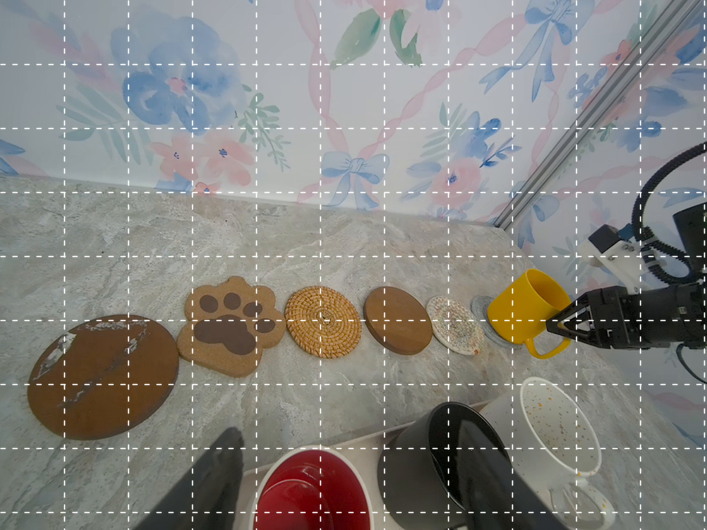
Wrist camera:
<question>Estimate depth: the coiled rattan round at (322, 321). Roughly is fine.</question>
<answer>39 cm</answer>
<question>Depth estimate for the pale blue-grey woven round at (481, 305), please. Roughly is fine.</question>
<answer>55 cm</answer>
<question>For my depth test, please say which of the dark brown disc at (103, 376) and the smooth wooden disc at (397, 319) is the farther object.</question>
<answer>the smooth wooden disc</answer>
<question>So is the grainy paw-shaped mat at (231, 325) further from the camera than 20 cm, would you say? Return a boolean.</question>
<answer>true</answer>
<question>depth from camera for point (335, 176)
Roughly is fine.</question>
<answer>58 cm</answer>
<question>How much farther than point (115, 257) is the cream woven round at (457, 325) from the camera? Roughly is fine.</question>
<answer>14 cm</answer>
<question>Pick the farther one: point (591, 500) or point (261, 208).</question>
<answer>point (261, 208)</answer>
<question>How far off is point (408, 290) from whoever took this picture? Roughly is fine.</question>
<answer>51 cm</answer>
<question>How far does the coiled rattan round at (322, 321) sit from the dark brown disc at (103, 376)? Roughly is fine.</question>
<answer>23 cm</answer>
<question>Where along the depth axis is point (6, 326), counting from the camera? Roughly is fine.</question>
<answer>26 cm</answer>
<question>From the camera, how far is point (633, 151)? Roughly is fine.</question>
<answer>64 cm</answer>
